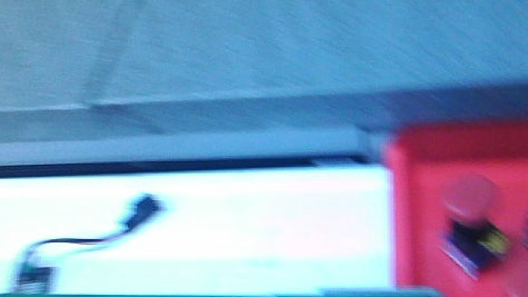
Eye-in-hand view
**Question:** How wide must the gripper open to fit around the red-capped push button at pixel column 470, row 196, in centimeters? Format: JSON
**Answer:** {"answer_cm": 3.1}

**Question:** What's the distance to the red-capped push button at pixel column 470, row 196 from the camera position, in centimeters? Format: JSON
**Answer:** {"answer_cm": 37.0}

